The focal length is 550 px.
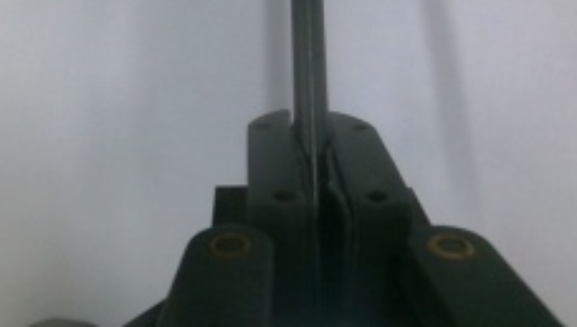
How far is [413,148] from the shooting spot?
144 mm

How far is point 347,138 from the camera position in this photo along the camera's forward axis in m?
0.10

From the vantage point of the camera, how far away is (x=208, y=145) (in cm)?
15.2

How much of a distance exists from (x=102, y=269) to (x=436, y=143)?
0.10 m

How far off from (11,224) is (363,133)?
113 millimetres

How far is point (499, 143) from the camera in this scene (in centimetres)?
14.2

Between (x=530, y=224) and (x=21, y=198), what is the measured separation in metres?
0.14

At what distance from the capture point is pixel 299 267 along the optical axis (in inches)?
3.11

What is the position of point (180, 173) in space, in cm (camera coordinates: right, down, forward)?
(-3.0, 0.3, 15.2)

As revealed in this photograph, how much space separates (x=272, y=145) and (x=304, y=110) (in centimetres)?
1.5

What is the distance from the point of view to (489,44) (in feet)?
0.47

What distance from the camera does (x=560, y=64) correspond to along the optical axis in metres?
0.14

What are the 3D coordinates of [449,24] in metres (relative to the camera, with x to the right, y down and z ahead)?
(0.042, -0.037, 0.145)

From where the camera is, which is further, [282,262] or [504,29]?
[504,29]

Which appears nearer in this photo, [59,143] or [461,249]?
[461,249]

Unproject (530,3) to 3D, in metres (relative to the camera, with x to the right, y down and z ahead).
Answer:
(0.063, -0.042, 0.143)

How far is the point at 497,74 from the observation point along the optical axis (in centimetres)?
14.3

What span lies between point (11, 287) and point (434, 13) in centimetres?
14.1

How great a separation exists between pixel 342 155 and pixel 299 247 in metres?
0.02

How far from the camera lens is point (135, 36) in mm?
157

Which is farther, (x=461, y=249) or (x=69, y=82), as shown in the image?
(x=69, y=82)
